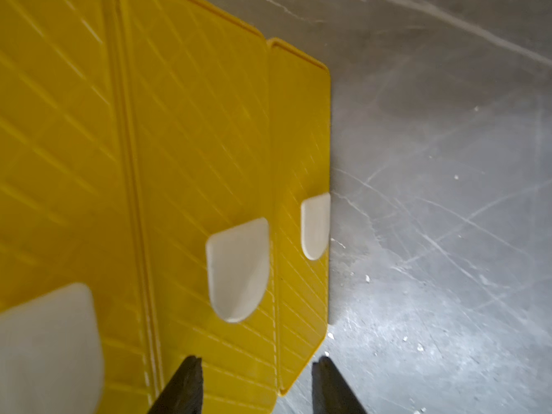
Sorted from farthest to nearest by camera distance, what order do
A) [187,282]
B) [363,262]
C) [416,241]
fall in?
1. [363,262]
2. [416,241]
3. [187,282]

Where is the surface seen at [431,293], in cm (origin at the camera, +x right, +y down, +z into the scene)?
(9.8, 5.2, 18.9)

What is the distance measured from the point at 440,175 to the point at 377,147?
0.039 m

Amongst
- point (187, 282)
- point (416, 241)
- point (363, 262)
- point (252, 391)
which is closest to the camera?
point (187, 282)

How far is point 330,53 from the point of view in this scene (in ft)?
0.640

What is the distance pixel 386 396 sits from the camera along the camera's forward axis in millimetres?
216

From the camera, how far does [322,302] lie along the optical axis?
0.214 metres

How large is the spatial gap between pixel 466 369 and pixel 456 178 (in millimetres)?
112

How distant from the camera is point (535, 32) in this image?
0.146m

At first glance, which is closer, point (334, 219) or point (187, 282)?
point (187, 282)

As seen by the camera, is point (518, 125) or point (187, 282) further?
point (518, 125)

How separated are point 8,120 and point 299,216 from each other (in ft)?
0.457

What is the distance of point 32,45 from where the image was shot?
0.061 meters

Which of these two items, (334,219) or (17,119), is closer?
(17,119)

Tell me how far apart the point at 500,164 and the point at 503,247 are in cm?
4.3

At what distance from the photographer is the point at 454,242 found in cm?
17.7

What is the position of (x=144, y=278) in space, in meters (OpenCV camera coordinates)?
(-0.045, 0.023, 0.091)

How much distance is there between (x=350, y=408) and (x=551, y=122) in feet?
0.531

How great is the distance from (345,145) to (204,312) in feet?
0.463

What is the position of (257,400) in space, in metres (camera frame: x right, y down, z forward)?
(-0.010, 0.099, 0.151)

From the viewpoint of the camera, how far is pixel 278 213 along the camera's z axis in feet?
0.504

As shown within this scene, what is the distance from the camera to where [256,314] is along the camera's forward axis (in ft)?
0.473

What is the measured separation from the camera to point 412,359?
0.201 metres
